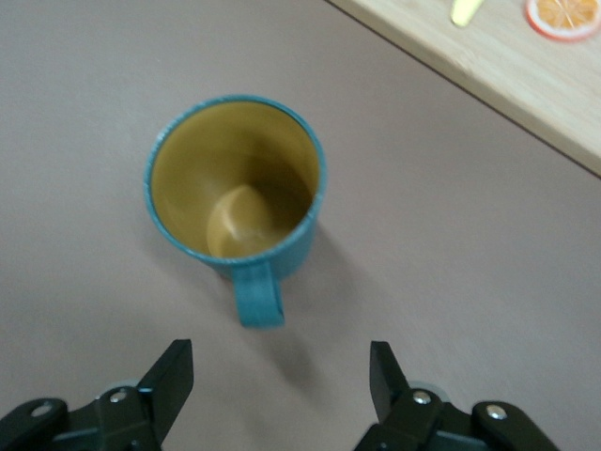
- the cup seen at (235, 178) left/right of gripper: Left.
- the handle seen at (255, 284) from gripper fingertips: 4.0 centimeters.
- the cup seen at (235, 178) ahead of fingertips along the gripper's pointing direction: 8.7 centimeters.
